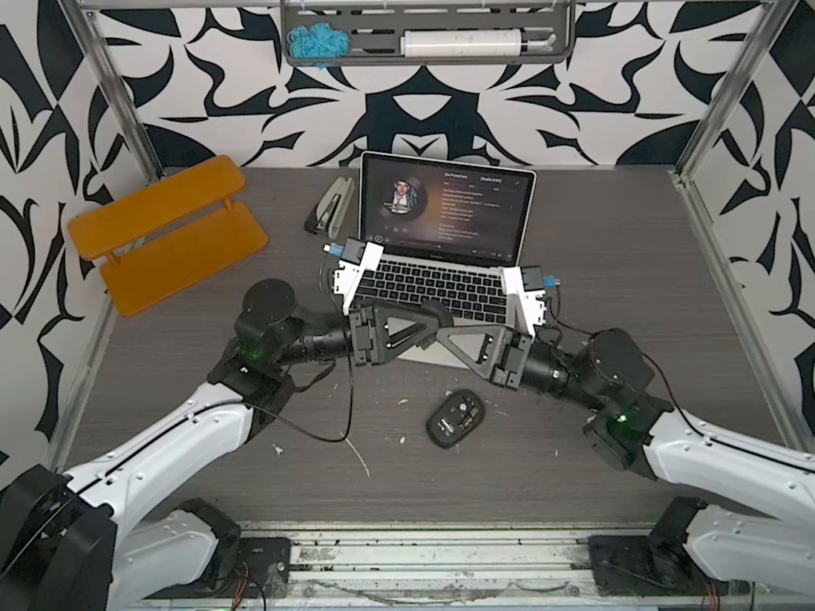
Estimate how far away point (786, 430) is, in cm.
88.8
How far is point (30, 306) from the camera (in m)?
0.867
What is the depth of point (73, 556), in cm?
40.3
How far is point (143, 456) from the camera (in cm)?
48.5
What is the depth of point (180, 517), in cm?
63.7
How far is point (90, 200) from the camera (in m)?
1.029
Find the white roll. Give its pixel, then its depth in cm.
(464, 42), 90.9 cm
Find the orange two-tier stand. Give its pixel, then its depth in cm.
(157, 237), 109.1 cm
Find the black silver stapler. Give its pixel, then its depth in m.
(330, 214), 1.103 m
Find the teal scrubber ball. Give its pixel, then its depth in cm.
(322, 42), 92.0 cm
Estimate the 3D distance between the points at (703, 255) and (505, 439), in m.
0.551
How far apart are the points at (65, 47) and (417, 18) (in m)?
0.609
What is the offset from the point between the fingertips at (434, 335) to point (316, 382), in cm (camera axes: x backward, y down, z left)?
-0.7, 5.9, 14.2
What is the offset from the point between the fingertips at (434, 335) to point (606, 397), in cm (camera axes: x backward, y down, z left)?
7.3, 5.2, -17.9
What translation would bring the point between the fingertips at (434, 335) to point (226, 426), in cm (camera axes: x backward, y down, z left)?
11.8, 6.7, 21.5
